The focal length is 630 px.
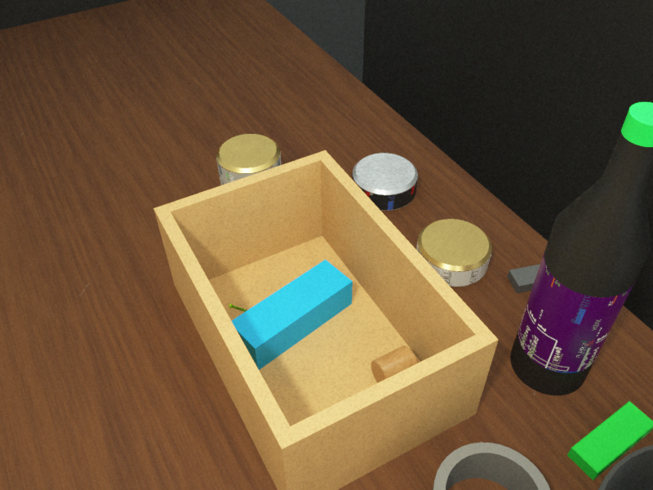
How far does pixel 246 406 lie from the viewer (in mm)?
543

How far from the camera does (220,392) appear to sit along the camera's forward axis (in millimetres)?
628

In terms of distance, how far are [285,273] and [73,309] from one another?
9.48 inches

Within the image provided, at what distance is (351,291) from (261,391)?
0.220 m

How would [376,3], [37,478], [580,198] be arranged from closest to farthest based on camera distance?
1. [580,198]
2. [37,478]
3. [376,3]

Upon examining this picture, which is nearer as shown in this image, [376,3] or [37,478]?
[37,478]

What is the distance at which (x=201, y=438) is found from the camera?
59.4 centimetres

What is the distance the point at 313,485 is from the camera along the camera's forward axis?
526mm

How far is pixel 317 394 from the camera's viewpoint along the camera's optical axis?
62.2 cm

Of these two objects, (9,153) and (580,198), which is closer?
(580,198)

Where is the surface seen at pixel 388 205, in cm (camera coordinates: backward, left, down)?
(-80.4, -7.9, -5.1)

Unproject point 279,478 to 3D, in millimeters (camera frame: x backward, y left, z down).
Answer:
(-520, 39, 192)

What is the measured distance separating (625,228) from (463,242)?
0.842ft

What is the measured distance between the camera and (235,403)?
610 mm

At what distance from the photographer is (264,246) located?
0.740 m

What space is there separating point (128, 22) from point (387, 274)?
0.841 meters

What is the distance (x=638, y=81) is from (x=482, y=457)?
71.3cm

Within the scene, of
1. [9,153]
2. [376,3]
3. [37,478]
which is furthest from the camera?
[376,3]

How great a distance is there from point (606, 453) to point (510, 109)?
84.0 cm

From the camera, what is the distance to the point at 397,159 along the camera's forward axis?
32.86 inches

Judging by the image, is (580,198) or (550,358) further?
(550,358)

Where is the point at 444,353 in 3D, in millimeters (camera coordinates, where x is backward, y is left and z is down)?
(-515, -96, 88)

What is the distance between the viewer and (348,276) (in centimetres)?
73.2
